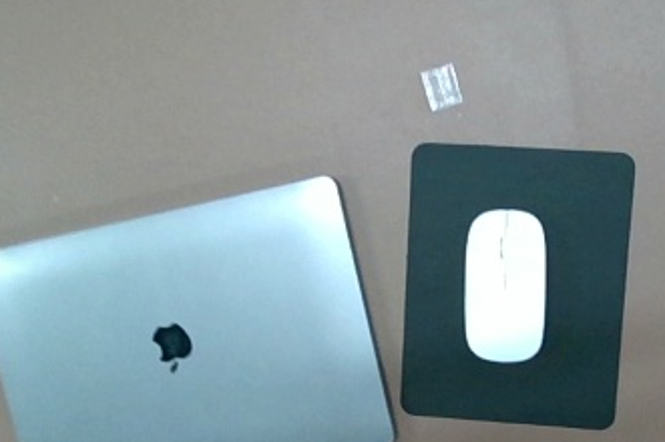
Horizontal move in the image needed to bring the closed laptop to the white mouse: right.
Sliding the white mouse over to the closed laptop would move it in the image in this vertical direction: down.
